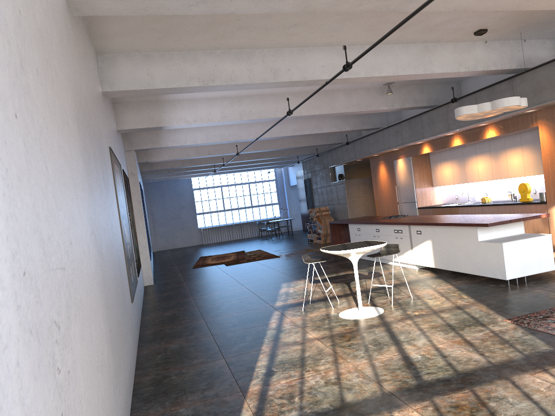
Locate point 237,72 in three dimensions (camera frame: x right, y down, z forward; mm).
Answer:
(-893, -2142, 7029)

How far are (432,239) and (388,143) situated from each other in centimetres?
500

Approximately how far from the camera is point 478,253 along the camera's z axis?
7.54 m

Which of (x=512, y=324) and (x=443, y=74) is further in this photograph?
(x=443, y=74)

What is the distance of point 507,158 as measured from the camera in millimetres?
10375

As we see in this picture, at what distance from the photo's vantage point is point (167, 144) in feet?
40.5

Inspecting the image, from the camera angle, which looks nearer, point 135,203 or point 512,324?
point 512,324

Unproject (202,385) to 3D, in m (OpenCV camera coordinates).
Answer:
(-0.93, 1.62, 4.67)

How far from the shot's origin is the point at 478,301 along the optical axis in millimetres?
6453

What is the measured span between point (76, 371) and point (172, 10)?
10.7 ft

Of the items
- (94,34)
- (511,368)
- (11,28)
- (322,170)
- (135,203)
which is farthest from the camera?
(322,170)

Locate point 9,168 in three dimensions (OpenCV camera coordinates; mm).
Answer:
(-927, -162, 1542)

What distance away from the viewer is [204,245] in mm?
24805

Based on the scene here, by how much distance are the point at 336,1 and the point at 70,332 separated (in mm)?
3736

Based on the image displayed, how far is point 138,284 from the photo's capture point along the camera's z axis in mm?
9101

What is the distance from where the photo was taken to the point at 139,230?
40.1ft

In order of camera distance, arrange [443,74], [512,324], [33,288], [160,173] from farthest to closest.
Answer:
[160,173]
[443,74]
[512,324]
[33,288]

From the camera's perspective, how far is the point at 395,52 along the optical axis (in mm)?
7782

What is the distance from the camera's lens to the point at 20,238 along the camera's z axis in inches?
61.3

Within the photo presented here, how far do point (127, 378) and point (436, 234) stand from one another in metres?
5.95

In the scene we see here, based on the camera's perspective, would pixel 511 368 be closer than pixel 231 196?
Yes

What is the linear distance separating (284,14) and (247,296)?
16.7ft

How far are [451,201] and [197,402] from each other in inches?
401
